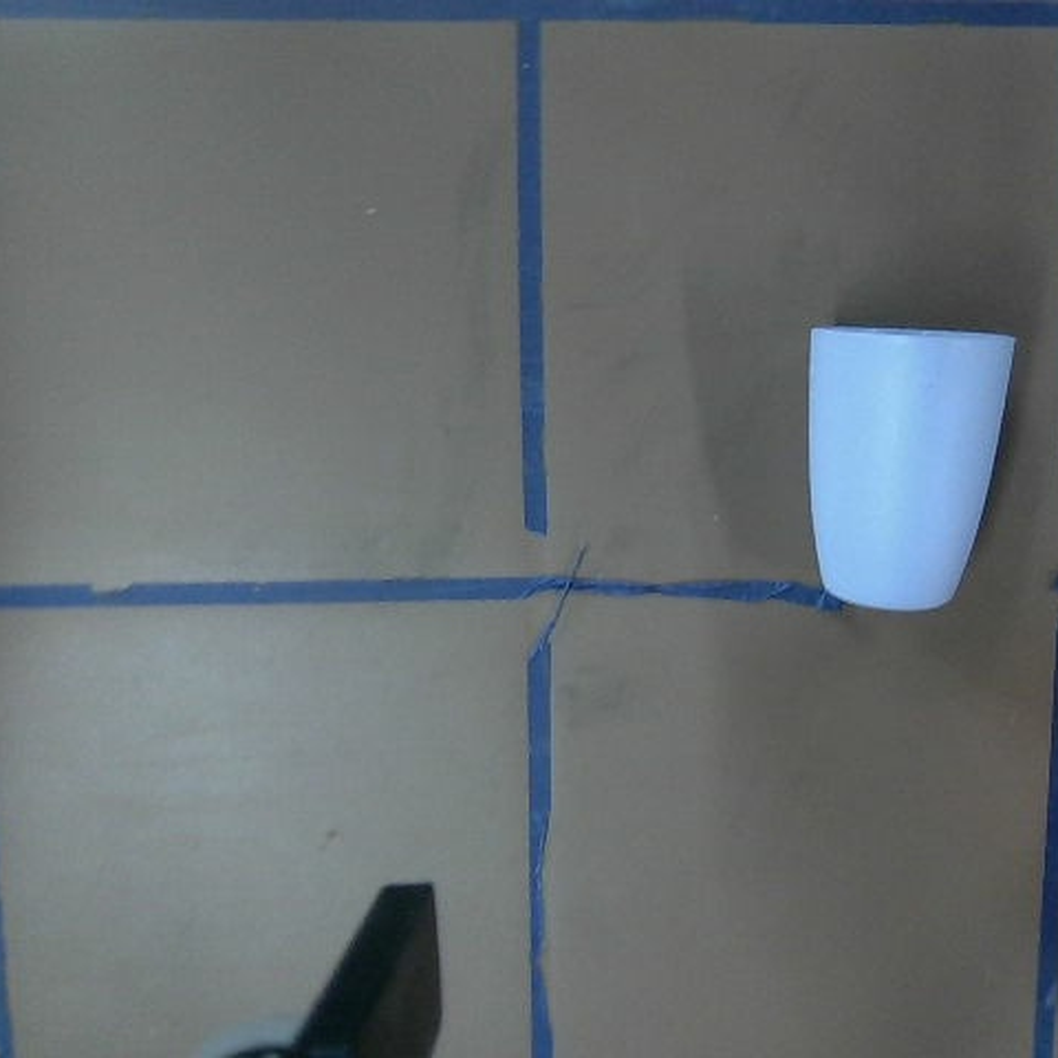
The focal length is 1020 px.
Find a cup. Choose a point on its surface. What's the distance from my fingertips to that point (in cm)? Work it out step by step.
Where the fingertips would meet: at (741, 901), depth ≈ 16.0 cm
Cup: at (904, 402), depth ≈ 37.4 cm
Forward = object depth − fingertip depth = 37.4 − 16.0 = 21.4 cm
Right of the fingertips ≈ 7.6 cm
Down from the fingertips ≈ -10.5 cm
Distance = √(forward² + right² + down²) = √(21.4² + 7.6² + (-10.5)²) = 25.0 cm
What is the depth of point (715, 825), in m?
0.47
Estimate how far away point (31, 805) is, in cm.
44.8
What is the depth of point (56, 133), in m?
0.41
